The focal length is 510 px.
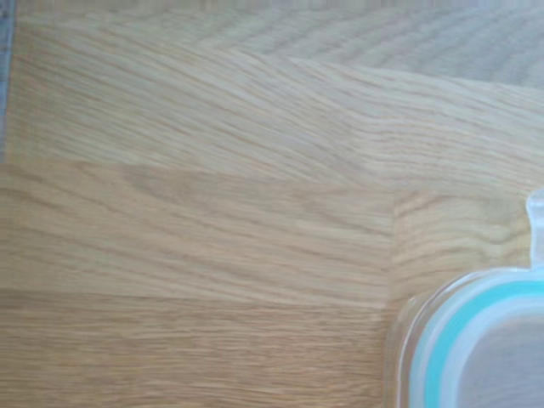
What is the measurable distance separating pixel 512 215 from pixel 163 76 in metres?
0.159

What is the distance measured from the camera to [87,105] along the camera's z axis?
0.199 m

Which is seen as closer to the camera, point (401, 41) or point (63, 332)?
point (63, 332)

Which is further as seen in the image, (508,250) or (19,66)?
(508,250)

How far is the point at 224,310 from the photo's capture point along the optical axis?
0.666 ft

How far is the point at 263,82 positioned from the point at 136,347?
0.117 meters

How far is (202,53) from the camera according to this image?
0.207m

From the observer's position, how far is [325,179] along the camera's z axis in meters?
0.212

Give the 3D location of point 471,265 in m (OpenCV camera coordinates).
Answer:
(0.082, 0.025, 0.220)

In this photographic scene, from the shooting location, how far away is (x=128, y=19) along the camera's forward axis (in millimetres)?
203

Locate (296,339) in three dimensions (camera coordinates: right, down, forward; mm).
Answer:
(7, 54, 207)

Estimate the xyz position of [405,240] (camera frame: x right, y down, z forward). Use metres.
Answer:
(0.054, 0.014, 0.216)

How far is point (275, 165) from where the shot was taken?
0.209 m

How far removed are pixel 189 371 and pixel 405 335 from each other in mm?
89

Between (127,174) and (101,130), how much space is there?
2.0 cm

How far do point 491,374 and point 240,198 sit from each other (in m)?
0.129

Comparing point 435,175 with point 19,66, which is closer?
point 19,66

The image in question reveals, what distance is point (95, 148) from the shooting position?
0.198 metres

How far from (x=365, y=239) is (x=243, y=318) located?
0.196 feet

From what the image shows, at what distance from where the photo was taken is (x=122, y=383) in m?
0.196

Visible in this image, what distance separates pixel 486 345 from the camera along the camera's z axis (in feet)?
0.703
